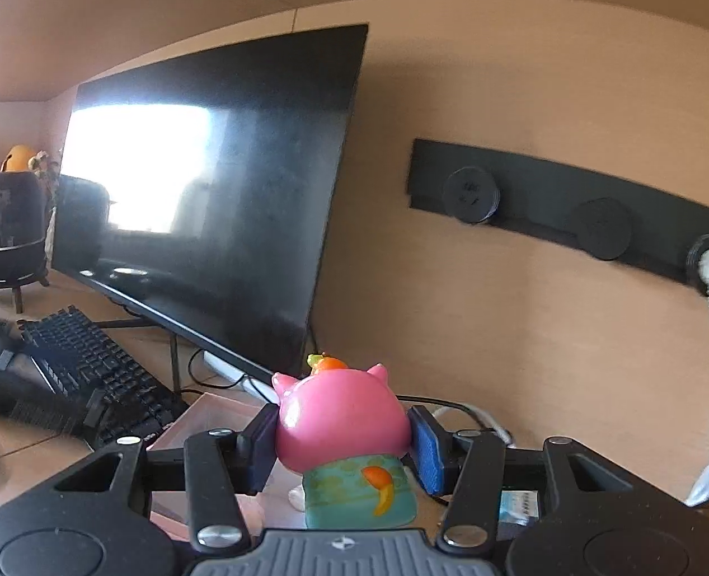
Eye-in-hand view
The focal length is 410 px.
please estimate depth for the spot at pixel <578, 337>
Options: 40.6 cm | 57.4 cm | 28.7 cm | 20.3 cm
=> 40.6 cm
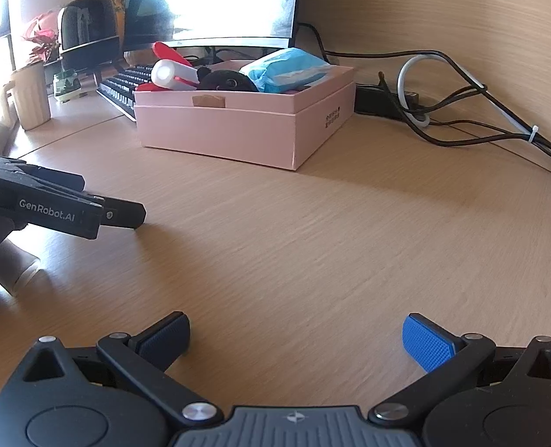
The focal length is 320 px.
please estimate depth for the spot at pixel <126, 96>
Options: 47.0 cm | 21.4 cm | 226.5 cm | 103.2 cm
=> 47.0 cm
